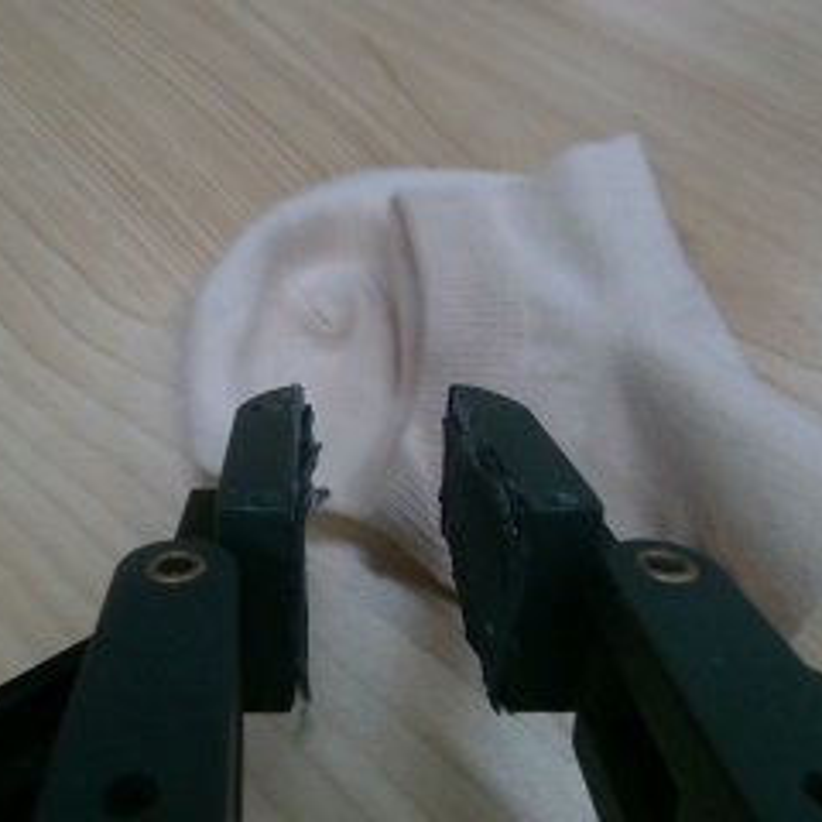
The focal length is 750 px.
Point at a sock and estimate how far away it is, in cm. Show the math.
Pixel: (416, 282)
Edges: (194, 314), (774, 392)
Apparent span = sqrt((774 - 194)^2 + (392 - 314)^2) = 585 px
Actual span: about 9.6 cm
Distance from the camera = focal length * actual span / apparent span = 750 * 9.6 / 585 = 12.3 cm
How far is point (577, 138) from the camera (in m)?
0.17
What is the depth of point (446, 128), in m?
0.18
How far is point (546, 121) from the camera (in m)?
0.18
